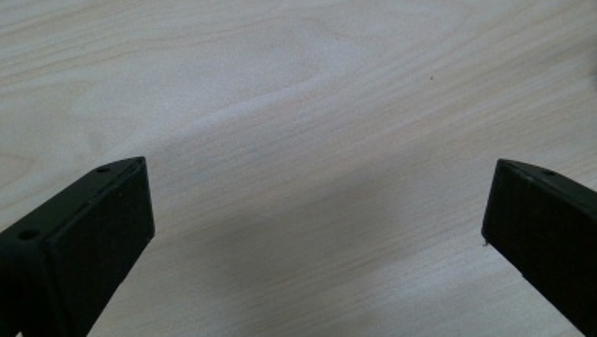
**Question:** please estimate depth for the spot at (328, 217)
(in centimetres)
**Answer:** Estimated at 12.8 centimetres.

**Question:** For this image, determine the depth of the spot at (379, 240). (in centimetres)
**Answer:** The spot at (379, 240) sits about 12.7 centimetres away.

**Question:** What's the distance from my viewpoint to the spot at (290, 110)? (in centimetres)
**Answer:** I'd estimate 13.2 centimetres.

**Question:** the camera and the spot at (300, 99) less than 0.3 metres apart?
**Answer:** Yep.

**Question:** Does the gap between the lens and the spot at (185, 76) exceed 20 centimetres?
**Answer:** Nope.

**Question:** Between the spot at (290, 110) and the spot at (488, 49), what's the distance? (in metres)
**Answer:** My estimate is 0.084 metres.

